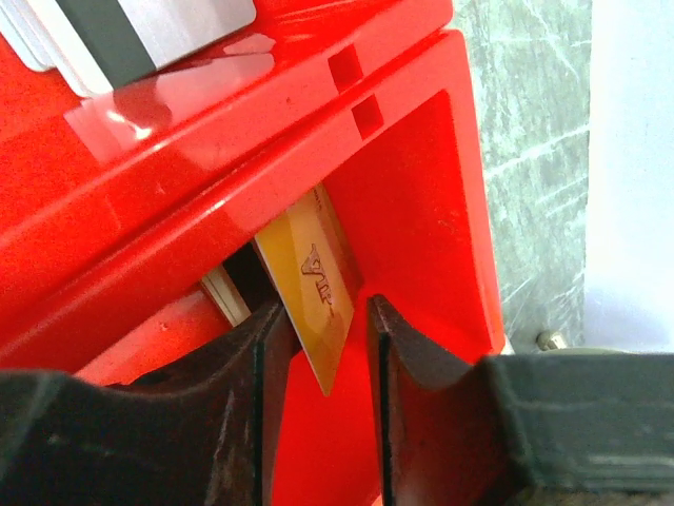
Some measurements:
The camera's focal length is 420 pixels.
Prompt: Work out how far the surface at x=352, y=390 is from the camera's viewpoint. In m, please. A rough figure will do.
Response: approximately 0.17 metres

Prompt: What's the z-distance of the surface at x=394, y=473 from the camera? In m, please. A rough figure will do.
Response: approximately 0.07 metres

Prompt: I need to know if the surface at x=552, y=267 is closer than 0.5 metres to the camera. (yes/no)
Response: yes

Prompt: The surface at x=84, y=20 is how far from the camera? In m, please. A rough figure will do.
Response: approximately 0.10 metres

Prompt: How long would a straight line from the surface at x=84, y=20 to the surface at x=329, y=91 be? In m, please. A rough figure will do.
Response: approximately 0.06 metres

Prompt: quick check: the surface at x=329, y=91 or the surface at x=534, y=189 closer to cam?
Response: the surface at x=329, y=91

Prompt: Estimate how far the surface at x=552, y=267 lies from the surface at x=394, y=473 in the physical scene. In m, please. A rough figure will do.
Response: approximately 0.36 metres

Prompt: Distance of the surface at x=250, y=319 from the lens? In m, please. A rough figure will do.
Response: approximately 0.11 metres

